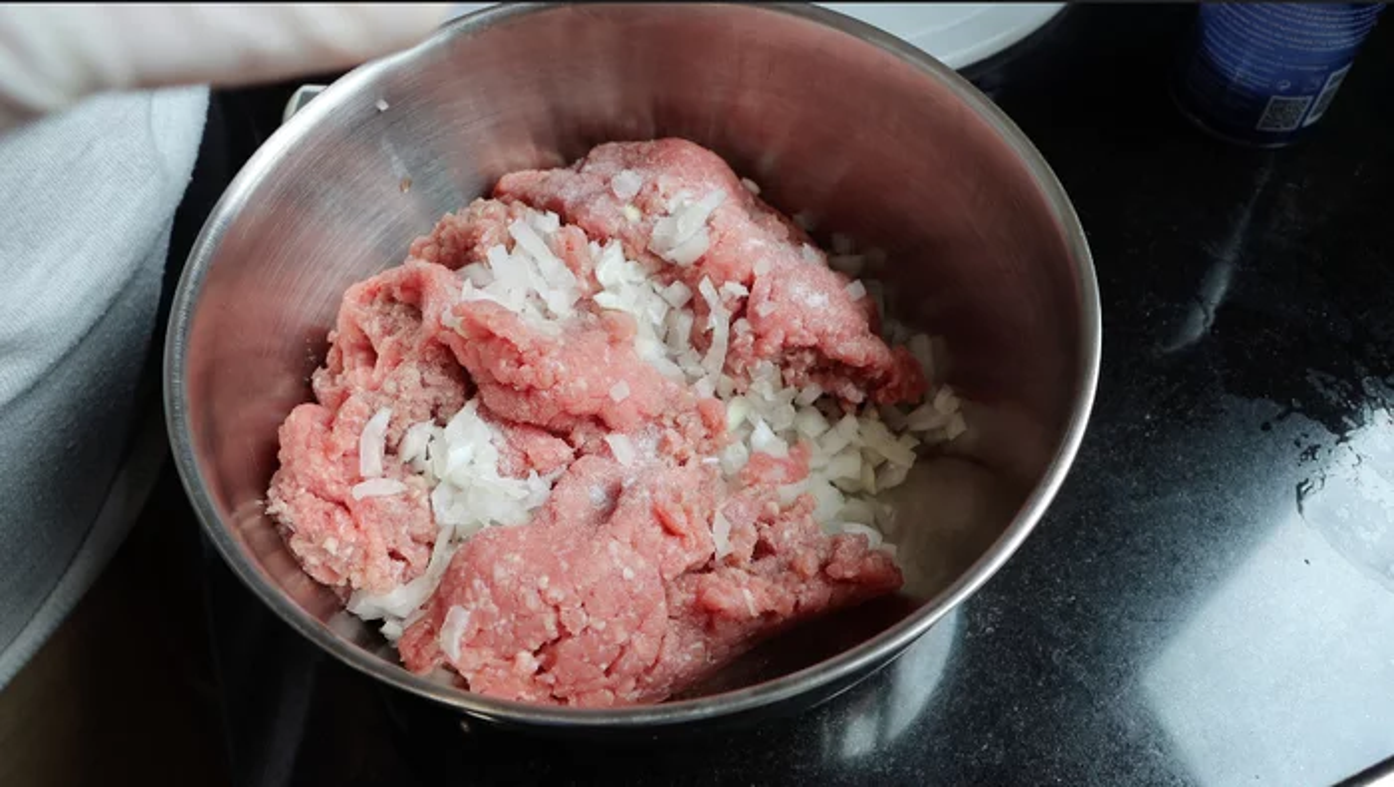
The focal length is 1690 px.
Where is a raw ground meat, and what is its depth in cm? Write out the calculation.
Location: (562, 415)
Endpoints: (287, 534), (909, 355)
Size in the image = √((909 - 287)² + (534 - 355)²) = 647 px
Real size ≈ 16.0 cm
Depth = focal length · real size / size in the image = 1690 · 16.0 / 647 = 41.8 cm
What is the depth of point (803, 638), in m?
0.423
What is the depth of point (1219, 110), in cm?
51.2
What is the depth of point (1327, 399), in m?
0.463
